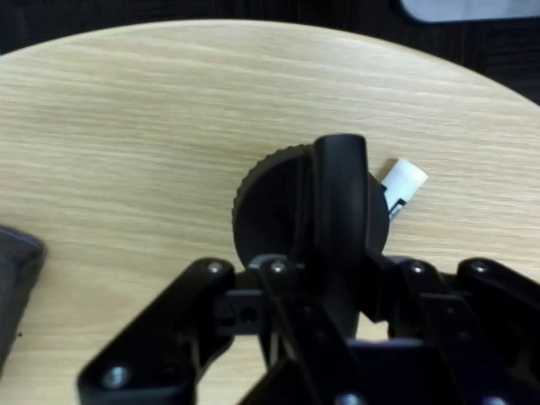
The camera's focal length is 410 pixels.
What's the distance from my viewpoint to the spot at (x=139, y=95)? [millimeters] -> Approximately 218 mm.
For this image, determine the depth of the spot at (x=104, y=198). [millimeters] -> It's about 233 mm away.
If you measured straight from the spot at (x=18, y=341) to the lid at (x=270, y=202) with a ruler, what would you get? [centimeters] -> ~20 cm
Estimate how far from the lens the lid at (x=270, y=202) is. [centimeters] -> 17 cm, roughly.
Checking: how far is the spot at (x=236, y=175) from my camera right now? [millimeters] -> I'd say 238 mm.
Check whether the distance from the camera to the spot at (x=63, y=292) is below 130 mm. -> No
